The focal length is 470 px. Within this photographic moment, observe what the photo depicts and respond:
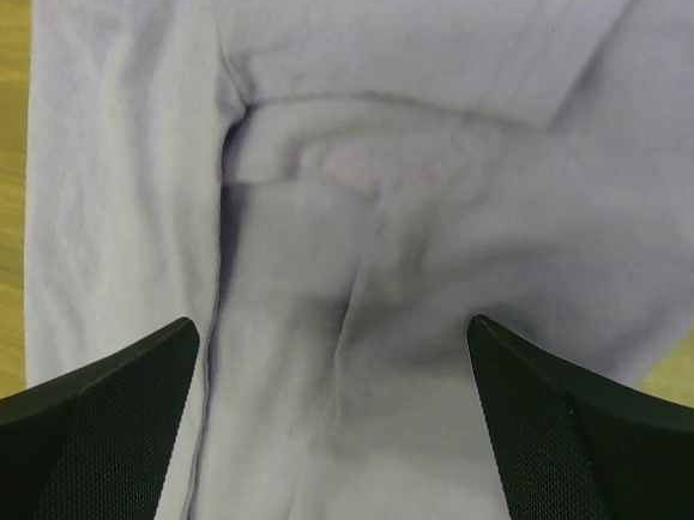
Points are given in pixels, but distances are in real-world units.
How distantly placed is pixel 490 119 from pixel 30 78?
0.192 metres

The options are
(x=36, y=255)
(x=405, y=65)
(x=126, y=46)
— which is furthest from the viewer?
(x=36, y=255)

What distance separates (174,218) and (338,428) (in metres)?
0.107

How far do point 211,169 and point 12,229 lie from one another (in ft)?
0.403

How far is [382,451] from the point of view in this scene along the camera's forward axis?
181mm

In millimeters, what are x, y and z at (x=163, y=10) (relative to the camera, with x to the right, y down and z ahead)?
(-67, -92, 172)

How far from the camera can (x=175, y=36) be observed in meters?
0.173

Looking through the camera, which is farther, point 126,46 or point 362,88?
point 126,46

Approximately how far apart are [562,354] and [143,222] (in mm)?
168

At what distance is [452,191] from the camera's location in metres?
0.151

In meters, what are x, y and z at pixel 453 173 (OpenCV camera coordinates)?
(0.034, -0.028, 0.150)

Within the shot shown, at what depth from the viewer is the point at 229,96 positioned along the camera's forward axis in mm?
170

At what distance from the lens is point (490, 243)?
0.151 meters

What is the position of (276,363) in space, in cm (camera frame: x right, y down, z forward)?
(-2.8, 4.2, 18.8)

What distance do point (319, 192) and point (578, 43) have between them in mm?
90

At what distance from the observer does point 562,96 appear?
0.134 metres

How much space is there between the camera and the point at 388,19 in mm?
146

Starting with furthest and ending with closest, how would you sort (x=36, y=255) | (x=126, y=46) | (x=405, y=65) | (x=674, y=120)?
(x=36, y=255), (x=126, y=46), (x=405, y=65), (x=674, y=120)

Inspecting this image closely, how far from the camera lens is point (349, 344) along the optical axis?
17.7 cm

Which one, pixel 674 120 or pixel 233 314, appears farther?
pixel 233 314

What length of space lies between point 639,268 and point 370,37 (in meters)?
0.108

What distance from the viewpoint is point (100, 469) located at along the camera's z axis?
92 millimetres

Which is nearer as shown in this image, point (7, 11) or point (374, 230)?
point (374, 230)
